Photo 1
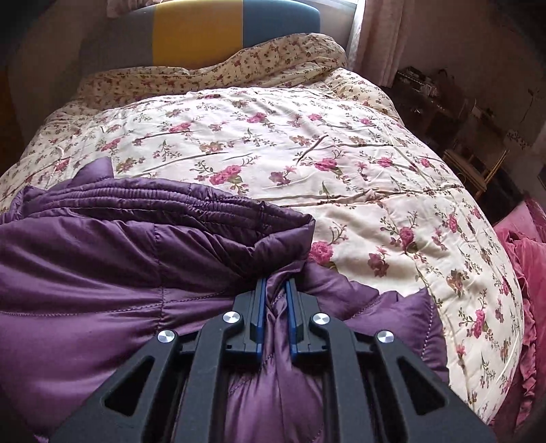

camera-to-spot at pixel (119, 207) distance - 11 cm.
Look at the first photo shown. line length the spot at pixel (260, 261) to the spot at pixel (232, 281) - 2 cm.
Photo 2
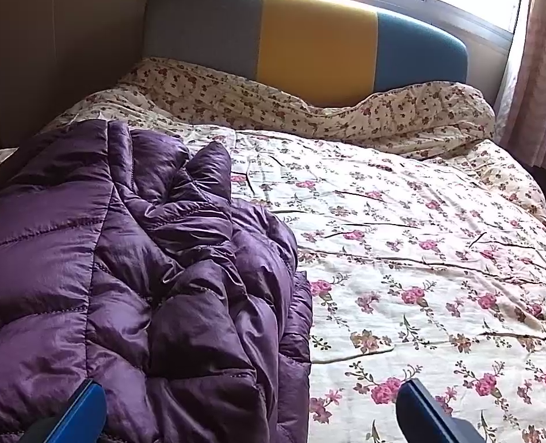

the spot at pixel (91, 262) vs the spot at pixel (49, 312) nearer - The spot at pixel (49, 312).
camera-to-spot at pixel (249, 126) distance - 109 cm.
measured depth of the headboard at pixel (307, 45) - 104 cm.
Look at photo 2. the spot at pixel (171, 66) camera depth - 103 cm.
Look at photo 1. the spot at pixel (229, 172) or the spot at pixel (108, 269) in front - The spot at pixel (108, 269).
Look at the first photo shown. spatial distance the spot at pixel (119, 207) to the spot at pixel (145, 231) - 3 cm.
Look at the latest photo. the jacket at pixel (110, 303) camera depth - 16 cm.
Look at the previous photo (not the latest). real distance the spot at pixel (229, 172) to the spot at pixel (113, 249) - 12 cm.
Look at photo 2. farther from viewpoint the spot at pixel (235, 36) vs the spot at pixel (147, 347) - The spot at pixel (235, 36).
